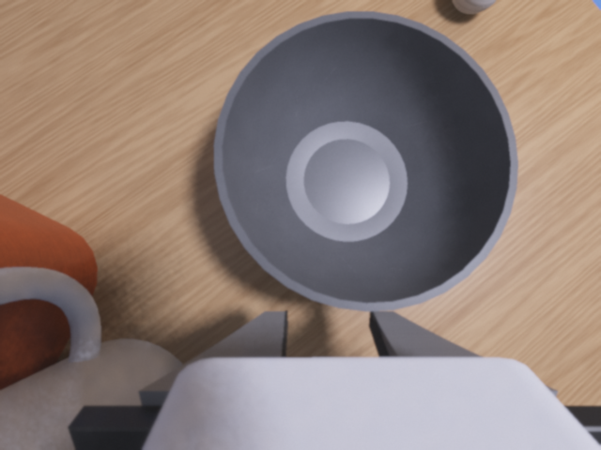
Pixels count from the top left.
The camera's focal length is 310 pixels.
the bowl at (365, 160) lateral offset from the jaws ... right by 2.3 centimeters
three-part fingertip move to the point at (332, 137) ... right by 0.6 centimeters, then up by 6.1 centimeters, then forward by 6.7 centimeters
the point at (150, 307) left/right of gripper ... left
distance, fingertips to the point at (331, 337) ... 4.5 centimeters
